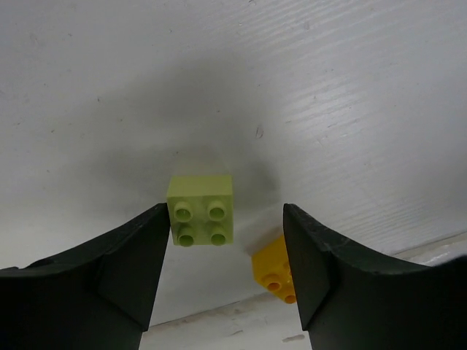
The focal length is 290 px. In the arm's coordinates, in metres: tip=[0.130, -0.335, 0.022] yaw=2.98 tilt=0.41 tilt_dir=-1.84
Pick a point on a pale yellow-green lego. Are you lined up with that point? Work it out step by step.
Pale yellow-green lego: pixel (200, 200)
Spot straight below the gripper: (224, 210)
Offset right in the picture ≈ -0.011 m
Offset up in the picture ≈ 0.013 m
Picture right, in the arm's axes = (cos(yaw), sin(yaw)) = (cos(2.98), sin(2.98)) = (-0.987, 0.161)
Picture up, in the arm's axes = (-sin(yaw), cos(yaw)) = (-0.161, -0.987)
Move = offset right * picture right + offset up * picture up = -0.011 * (-0.987, 0.161) + 0.013 * (-0.161, -0.987) = (0.009, -0.015) m
Target = tip + move = (0.130, -0.335) + (0.009, -0.015) = (0.139, -0.350) m
Distance to move = sqrt(0.009^2 + (-0.015)^2) = 0.017 m
Lined up (within 0.02 m)? 0.017 < 0.02, so yes
